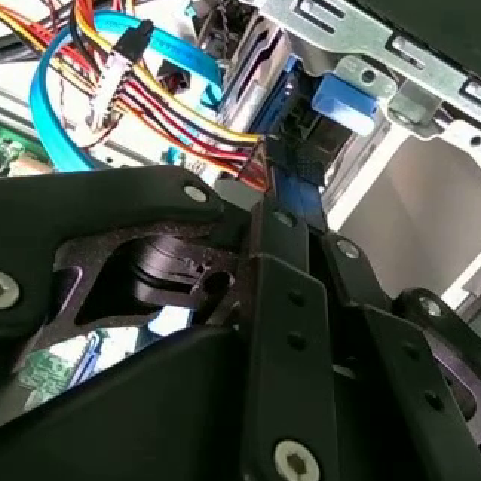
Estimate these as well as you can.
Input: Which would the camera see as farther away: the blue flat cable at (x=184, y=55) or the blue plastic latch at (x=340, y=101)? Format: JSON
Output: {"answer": "blue flat cable"}
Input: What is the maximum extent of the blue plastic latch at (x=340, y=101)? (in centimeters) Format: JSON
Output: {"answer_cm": 1.6}
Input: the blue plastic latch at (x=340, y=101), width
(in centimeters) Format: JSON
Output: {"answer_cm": 1.1}
